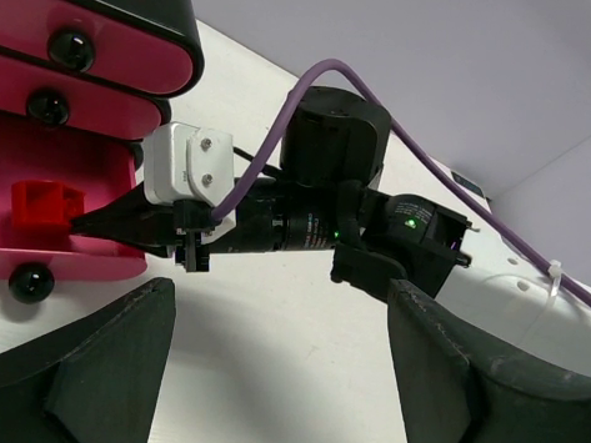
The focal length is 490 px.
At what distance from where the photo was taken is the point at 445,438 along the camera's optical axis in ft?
0.292

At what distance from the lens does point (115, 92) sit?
1.250 ft

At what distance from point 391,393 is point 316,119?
379mm

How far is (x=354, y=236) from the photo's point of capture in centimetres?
33.0

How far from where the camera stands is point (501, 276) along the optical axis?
1.037 ft

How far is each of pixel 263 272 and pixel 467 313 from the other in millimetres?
264

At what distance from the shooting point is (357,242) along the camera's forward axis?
0.330 meters

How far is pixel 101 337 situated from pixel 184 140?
17.6 centimetres

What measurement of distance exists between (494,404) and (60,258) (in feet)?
1.174

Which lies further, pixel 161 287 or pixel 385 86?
pixel 385 86

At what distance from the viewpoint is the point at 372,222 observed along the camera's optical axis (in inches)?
13.47

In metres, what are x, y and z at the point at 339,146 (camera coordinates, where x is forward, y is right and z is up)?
(0.319, 0.028, 0.048)

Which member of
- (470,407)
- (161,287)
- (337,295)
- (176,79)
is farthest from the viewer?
(337,295)

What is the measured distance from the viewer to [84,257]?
0.370 metres

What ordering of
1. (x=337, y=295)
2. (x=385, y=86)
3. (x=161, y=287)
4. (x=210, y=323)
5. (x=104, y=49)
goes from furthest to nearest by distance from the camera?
(x=385, y=86) > (x=337, y=295) > (x=210, y=323) > (x=104, y=49) > (x=161, y=287)

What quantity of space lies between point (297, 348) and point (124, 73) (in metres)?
0.313

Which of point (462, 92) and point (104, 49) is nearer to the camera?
point (104, 49)

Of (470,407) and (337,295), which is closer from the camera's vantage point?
(470,407)

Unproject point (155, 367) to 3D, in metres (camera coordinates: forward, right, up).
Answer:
(0.131, -0.038, -0.039)

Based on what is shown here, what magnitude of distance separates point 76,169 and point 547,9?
0.727 m

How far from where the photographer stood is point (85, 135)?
46.8 cm

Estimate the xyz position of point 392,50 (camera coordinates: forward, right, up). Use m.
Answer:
(0.802, 0.159, 0.278)

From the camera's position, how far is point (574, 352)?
0.315 meters
